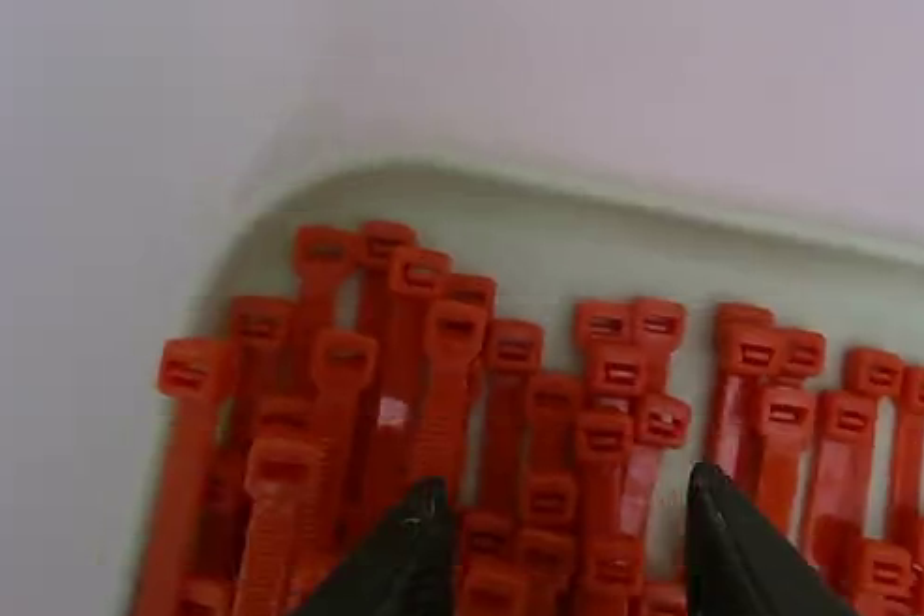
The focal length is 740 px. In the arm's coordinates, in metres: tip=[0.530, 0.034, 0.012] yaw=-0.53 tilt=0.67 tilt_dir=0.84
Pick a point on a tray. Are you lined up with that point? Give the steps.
Tray: pixel (516, 190)
Spot straight below the gripper: (550, 485)
Error right in the image: about -0.005 m
Error up in the image: about 0.049 m
Image right, in the arm's axes = (cos(yaw), sin(yaw)) = (cos(-0.53), sin(-0.53)) = (0.863, -0.506)
Image up, in the arm's axes = (-sin(yaw), cos(yaw)) = (0.506, 0.863)
Move = error right * image right + error up * image up = -0.005 * (0.863, -0.506) + 0.049 * (0.506, 0.863) = (0.020, 0.045) m
New position = tip + move = (0.530, 0.034) + (0.020, 0.045) = (0.550, 0.079) m
Length of the move = sqrt(0.020^2 + 0.045^2) = 0.049 m
Lined up (within 0.02 m)? 0.049 >= 0.02, so no
